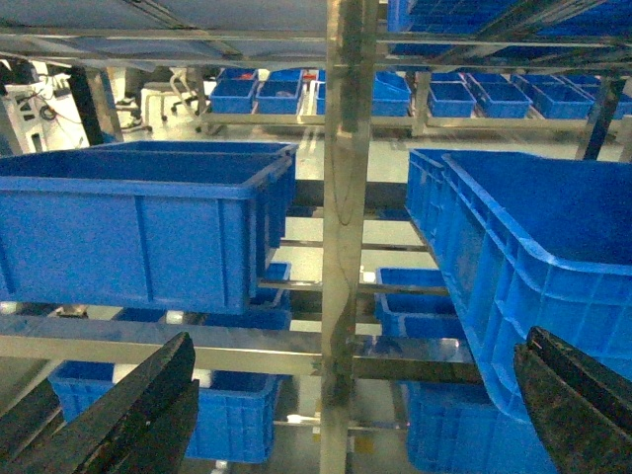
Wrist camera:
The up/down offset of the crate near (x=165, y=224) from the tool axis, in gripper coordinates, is 148 mm down.
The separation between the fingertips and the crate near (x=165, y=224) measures 428 mm.
